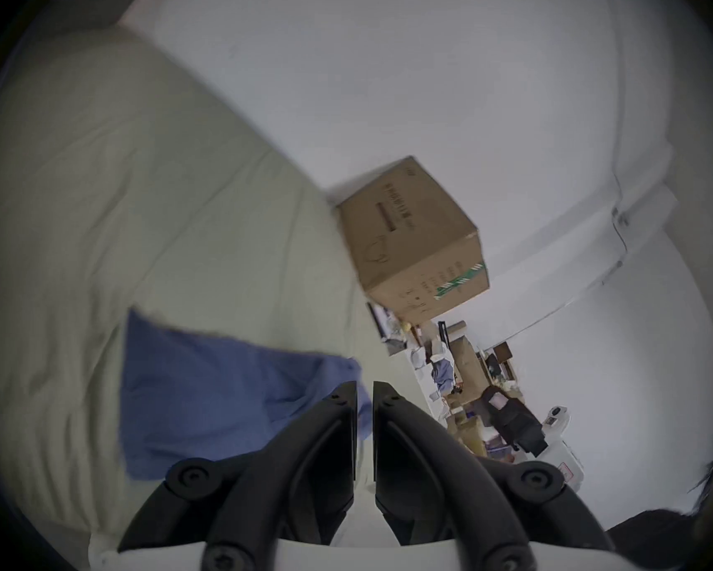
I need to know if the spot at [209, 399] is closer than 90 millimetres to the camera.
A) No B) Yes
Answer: A
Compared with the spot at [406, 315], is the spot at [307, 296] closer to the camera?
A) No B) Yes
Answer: B
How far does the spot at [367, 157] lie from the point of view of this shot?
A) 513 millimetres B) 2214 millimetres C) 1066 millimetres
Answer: C
